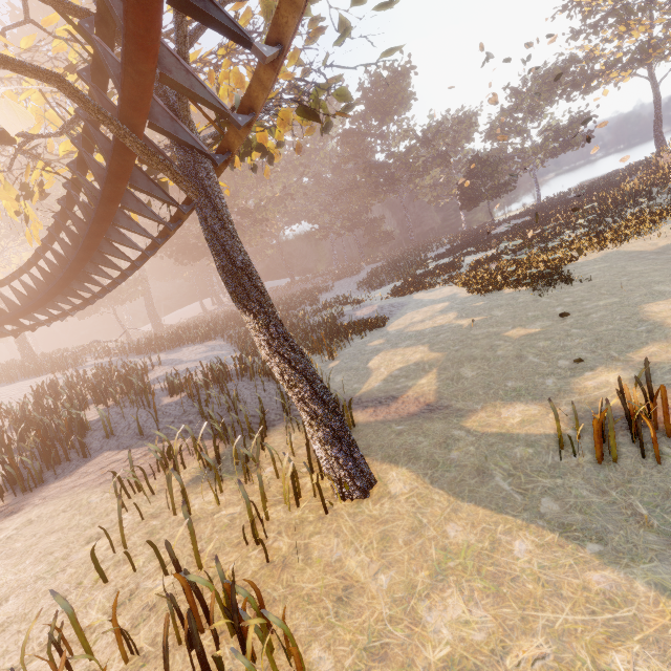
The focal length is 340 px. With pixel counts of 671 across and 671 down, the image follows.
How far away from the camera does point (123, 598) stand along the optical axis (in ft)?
16.4

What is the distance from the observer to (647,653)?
10.6 feet

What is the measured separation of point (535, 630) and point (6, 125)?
8.47 metres

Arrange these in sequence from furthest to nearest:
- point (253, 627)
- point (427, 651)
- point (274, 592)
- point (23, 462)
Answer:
1. point (23, 462)
2. point (274, 592)
3. point (427, 651)
4. point (253, 627)

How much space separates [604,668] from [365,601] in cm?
246

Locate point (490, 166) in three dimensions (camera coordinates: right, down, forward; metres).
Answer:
(18.64, -20.41, 40.44)

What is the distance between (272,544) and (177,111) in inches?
271

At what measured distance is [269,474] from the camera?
745 cm

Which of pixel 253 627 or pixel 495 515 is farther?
pixel 495 515

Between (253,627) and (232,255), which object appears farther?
(232,255)

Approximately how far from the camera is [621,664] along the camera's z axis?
321 centimetres

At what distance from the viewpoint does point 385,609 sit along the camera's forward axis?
415cm

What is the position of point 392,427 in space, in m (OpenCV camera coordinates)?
(1.44, 2.32, 8.48)

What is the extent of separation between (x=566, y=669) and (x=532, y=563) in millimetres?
1160

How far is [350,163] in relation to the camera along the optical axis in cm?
6894

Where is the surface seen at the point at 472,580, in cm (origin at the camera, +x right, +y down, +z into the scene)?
(175, 313, 429)

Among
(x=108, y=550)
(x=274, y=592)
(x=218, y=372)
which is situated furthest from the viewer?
(x=218, y=372)

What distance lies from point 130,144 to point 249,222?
43.5m

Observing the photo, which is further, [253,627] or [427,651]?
[427,651]

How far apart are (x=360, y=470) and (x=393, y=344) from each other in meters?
9.32

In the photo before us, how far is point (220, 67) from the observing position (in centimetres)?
1069

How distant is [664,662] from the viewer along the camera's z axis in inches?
124

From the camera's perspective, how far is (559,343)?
984 cm
